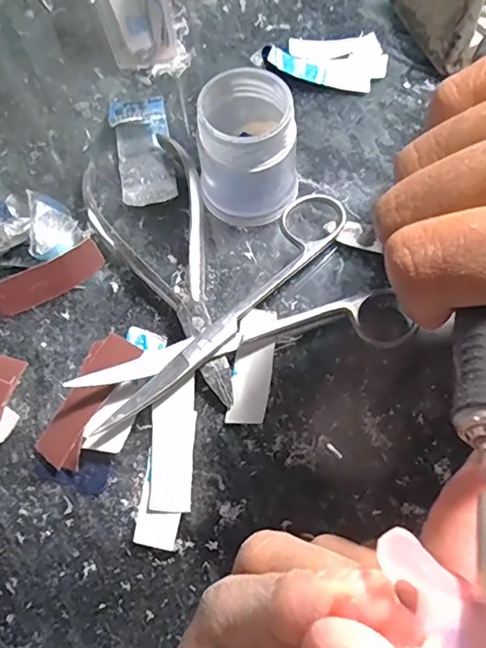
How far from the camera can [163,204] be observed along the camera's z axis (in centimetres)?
23.9

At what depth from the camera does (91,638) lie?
0.177 m

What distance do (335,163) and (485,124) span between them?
0.134 meters

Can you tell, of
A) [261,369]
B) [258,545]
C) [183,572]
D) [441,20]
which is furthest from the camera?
[441,20]

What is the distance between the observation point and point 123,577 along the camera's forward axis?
0.603 feet

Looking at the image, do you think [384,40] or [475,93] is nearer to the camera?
[475,93]

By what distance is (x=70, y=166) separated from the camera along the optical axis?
251 millimetres

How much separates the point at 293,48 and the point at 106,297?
164mm

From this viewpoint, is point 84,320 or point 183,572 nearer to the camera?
point 183,572

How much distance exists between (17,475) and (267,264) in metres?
0.132

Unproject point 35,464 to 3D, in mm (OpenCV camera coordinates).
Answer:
(-79, 54, 199)

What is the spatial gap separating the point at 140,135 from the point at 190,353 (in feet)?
0.399

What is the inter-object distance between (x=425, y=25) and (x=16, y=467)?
0.918 feet

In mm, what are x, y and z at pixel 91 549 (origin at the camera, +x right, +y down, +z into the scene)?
(-55, 82, 188)

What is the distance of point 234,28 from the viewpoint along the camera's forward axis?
0.283 metres

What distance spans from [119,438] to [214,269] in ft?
0.267

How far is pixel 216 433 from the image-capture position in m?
0.201

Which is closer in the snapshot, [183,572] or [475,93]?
[475,93]

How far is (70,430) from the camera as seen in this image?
19.8cm

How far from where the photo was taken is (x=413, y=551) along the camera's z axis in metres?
0.088

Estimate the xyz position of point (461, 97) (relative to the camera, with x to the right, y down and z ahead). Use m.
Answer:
(0.054, -0.057, 0.130)

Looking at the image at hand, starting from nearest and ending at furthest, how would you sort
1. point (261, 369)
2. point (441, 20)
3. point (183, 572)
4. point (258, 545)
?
point (258, 545)
point (183, 572)
point (261, 369)
point (441, 20)

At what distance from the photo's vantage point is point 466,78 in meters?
0.129
